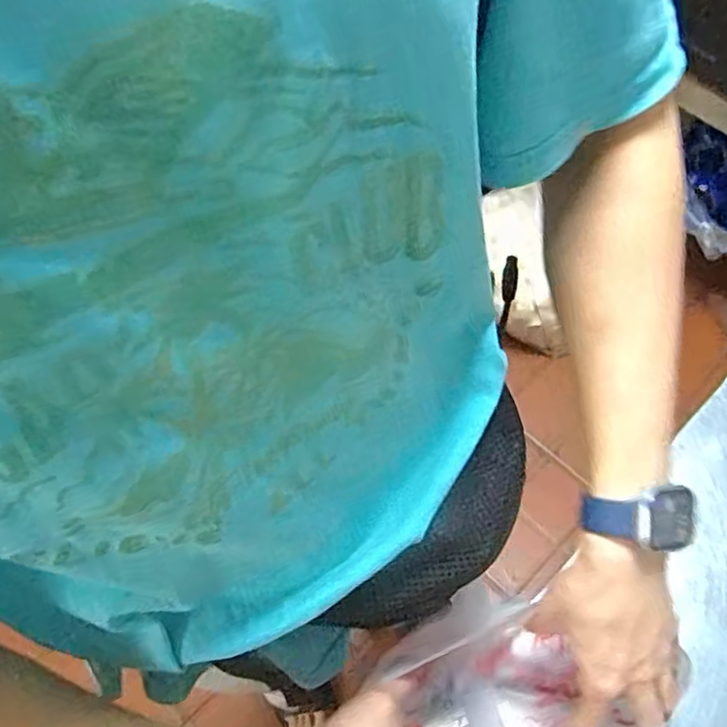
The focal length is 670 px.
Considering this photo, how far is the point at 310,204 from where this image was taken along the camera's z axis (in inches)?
8.75

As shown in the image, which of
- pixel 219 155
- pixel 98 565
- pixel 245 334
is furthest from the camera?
pixel 98 565

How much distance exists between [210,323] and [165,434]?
44mm

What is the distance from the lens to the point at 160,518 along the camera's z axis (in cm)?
25.9

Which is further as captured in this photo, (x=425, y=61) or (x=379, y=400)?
(x=379, y=400)

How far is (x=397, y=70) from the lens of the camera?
0.212 m

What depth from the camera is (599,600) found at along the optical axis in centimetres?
36.9

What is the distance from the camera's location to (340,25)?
7.57 inches

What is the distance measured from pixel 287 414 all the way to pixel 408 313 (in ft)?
0.242

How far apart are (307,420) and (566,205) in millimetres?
197

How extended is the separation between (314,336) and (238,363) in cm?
3.2

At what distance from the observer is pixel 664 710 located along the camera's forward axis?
1.328 feet

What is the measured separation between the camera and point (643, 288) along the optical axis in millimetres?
353

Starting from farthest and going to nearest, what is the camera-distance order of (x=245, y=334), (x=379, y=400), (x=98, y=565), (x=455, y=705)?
(x=455, y=705)
(x=379, y=400)
(x=98, y=565)
(x=245, y=334)

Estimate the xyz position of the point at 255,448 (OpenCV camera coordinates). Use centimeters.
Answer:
(-4.3, 3.5, 27.6)

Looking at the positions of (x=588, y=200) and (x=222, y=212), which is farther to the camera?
(x=588, y=200)

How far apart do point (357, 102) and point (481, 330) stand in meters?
0.178

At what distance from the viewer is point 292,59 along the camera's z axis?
18.9 cm

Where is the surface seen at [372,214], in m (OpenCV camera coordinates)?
(0.004, -0.052, 0.247)

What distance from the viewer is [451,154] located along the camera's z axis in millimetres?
247

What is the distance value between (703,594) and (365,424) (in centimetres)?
40.4

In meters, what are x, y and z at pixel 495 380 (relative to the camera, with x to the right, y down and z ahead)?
(0.075, 0.010, 0.372)

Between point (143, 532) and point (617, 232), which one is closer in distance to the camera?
point (143, 532)
